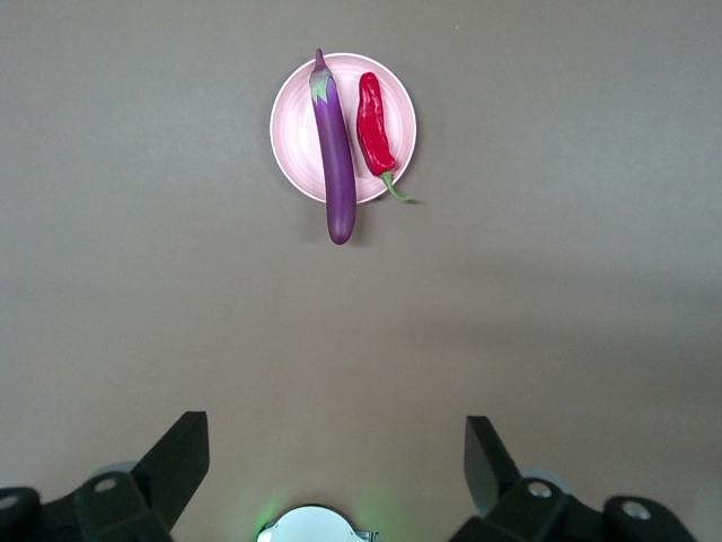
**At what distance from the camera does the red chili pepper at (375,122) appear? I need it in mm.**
About 576 mm

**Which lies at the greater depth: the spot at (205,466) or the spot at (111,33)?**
The spot at (111,33)

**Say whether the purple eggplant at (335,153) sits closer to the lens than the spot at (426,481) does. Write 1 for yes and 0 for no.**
1

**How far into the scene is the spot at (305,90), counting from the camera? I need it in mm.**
About 599 mm

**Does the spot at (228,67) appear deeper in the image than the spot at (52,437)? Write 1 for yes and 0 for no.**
0

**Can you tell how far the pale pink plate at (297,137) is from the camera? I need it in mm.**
About 614 mm

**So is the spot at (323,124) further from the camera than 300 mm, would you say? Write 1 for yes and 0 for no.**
1

